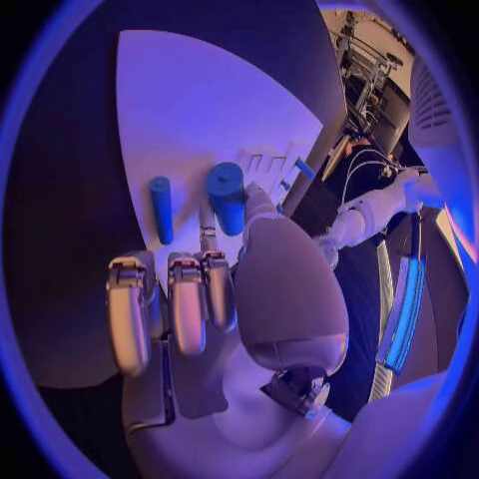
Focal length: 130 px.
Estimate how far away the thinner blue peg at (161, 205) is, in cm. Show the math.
Real size: about 4.8 cm
Edge pixels: (159, 176), (164, 244)
Size in the image = sqrt((164 - 159)^2 + (244 - 176)^2) = 68 px
Depth = focal length * real size / size in the image = 130 * 4.8 / 68 = 9.2 cm
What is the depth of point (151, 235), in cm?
11.2
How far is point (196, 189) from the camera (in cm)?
12.1
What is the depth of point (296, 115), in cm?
15.4
